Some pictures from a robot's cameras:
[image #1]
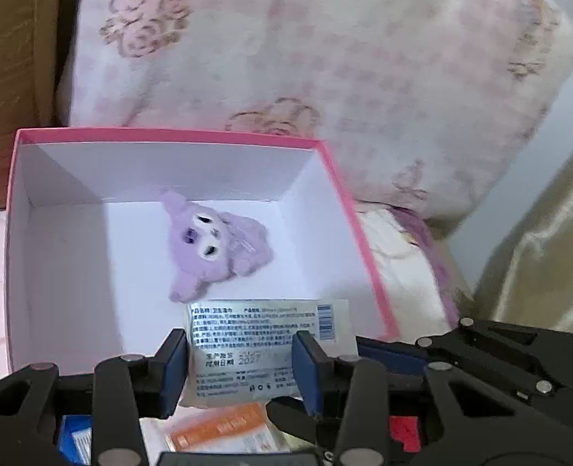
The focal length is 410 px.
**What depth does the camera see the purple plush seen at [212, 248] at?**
14.8 inches

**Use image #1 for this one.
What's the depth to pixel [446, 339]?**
7.3 inches

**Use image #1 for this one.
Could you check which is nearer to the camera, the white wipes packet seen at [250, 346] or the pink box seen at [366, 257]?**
the white wipes packet

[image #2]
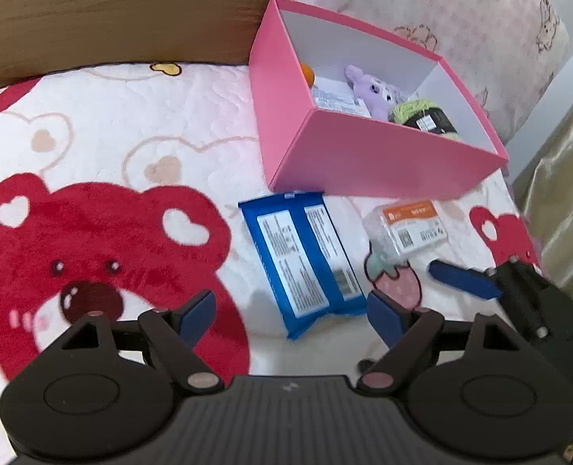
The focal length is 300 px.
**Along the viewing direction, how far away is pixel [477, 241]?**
13.9 inches

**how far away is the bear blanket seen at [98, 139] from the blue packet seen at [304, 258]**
8.8 inches

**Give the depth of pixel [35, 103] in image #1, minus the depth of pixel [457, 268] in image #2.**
3.8 inches

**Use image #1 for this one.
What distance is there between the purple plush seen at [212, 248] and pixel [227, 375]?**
9.5 inches

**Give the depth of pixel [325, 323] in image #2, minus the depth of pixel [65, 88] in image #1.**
-2.9 inches

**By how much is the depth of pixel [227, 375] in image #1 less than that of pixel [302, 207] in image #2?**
5.0 inches

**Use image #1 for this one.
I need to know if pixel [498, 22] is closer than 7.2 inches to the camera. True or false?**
false

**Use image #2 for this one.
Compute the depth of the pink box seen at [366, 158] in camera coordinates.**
9.5 inches

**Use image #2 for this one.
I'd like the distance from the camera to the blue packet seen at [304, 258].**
9.7 inches

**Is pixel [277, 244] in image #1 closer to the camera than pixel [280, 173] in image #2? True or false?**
false

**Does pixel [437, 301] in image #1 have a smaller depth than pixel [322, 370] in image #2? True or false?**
false

